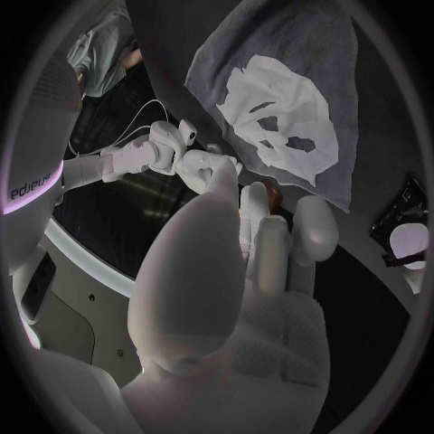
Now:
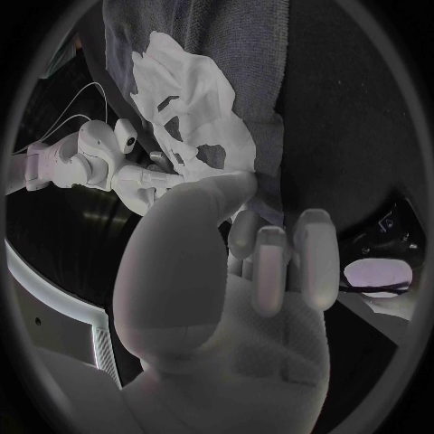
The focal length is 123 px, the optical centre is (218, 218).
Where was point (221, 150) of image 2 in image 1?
[310, 142]
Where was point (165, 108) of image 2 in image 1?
[258, 111]
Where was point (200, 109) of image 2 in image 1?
[298, 113]
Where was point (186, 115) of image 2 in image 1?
[287, 114]
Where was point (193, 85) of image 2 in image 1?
[297, 96]
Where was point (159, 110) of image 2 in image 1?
[250, 112]
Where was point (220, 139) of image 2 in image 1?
[310, 134]
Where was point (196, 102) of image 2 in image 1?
[297, 108]
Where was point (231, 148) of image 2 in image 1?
[319, 142]
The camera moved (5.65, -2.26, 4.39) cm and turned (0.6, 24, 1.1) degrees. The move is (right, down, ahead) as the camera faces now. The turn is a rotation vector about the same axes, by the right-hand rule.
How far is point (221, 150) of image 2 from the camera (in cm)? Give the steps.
In image 1: (310, 142)
Lens distortion: too large to triangulate
Depth ≈ 12.3 cm
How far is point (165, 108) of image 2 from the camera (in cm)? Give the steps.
In image 1: (258, 111)
Lens distortion: too large to triangulate
Depth ≈ 11.9 cm
